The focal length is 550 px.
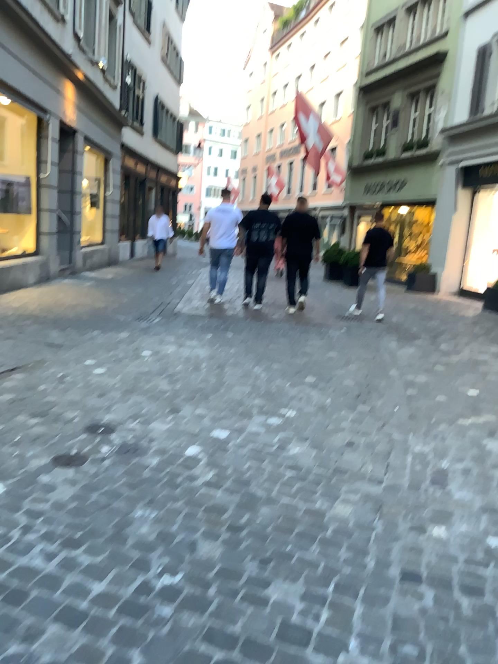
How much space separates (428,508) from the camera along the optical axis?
2605 millimetres

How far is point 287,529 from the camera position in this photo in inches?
91.3

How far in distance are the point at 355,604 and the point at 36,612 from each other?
1026mm

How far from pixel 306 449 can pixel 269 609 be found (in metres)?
1.47

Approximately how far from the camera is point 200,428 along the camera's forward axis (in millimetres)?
3375

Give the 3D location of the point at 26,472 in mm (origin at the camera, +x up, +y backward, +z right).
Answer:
(-686, -2580, -1034)

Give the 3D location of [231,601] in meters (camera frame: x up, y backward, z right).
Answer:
(-0.91, -1.82, -0.06)

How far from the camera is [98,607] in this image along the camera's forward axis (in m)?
1.73

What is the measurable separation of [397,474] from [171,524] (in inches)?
51.5

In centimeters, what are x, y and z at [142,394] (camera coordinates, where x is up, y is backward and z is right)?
(-49, -392, -75)

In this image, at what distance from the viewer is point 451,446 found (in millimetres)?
3424

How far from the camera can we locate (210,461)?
2.90 m

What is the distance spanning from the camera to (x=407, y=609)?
6.15 ft

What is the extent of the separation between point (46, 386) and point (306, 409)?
185cm

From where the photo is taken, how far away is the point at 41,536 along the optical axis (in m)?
2.08

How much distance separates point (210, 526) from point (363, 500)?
2.60 feet

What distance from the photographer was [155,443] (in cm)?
306
